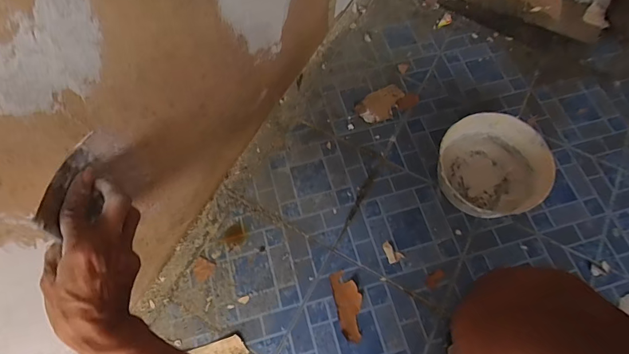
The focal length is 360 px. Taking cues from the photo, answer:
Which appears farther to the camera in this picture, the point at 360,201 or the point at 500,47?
the point at 500,47

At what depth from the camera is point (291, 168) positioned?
2.239ft

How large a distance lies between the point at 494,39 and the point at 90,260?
2.839 feet

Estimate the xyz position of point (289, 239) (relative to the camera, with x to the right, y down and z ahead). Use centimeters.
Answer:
(-4.5, 10.9, 62.8)

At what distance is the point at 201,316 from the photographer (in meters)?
0.577

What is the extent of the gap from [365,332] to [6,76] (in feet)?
1.768

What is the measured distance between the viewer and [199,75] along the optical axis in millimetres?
462

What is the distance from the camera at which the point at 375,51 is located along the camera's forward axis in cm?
79.4

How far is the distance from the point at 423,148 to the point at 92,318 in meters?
0.589

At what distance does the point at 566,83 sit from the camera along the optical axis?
75.1cm

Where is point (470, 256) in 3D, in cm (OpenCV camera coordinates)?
(26.7, 13.6, 61.4)

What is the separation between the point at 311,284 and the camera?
597 millimetres

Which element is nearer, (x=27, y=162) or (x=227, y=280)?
(x=27, y=162)

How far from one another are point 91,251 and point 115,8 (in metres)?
0.216

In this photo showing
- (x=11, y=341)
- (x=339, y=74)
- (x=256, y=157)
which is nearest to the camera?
(x=11, y=341)

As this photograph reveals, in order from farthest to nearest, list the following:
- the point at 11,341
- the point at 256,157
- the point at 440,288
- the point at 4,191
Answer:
the point at 256,157 → the point at 440,288 → the point at 11,341 → the point at 4,191

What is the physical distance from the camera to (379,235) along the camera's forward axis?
2.068 ft

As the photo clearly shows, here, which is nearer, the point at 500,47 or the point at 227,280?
the point at 227,280

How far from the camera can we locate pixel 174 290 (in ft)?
1.948

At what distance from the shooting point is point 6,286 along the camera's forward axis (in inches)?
13.64

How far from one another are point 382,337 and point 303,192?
27.6cm

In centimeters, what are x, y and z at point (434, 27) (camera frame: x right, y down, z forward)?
(27.6, -34.3, 82.4)

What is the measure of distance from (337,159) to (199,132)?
27.2 cm
